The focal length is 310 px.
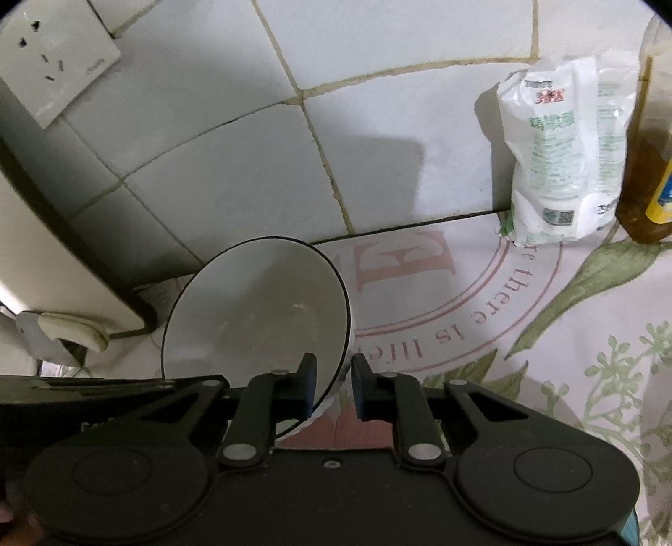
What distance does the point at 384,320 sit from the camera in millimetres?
218

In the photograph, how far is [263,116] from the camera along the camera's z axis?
0.168m

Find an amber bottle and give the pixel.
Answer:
(651, 160)

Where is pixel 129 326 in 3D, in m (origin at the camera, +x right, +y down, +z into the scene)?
(-0.206, 0.038, 0.270)

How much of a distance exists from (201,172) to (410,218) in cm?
17.0

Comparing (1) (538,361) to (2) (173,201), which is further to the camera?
(2) (173,201)

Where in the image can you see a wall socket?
(55, 72)

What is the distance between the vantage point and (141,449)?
0.050m

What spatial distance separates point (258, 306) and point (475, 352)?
0.472 ft

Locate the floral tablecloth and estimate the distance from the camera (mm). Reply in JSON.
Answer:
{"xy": [483, 328], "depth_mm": 193}

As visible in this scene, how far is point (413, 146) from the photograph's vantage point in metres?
0.191

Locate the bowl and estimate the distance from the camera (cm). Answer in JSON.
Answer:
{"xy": [256, 319], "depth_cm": 18.7}

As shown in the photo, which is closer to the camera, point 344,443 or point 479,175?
point 344,443

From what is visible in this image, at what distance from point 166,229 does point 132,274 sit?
98 mm

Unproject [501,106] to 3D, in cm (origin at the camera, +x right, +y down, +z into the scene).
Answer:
(9.4, -10.1, 13.0)

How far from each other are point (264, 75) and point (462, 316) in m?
0.199

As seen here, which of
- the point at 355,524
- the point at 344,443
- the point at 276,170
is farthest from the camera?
the point at 276,170

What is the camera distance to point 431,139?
184 millimetres

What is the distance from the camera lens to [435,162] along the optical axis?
7.92 inches

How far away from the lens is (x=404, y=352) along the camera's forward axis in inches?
7.97

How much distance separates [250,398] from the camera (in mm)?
79

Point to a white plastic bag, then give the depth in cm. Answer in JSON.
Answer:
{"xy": [555, 156], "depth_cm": 13.6}
